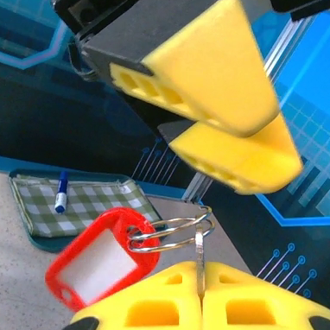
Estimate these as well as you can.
The green checked tray near (93, 204) is at a depth of 74 centimetres.
Looking through the camera, the spot at (17, 264) is about 54 centimetres away.
The z-distance from the camera to the pen near (60, 194) is 69 centimetres.
Of the spot at (298, 250) and the spot at (287, 0), the one sitting further away is the spot at (298, 250).
Seen from the camera, the spot at (242, 254) lies at a depth of 85 centimetres.
From the viewpoint of this photo, the spot at (251, 243) is 83 centimetres away.
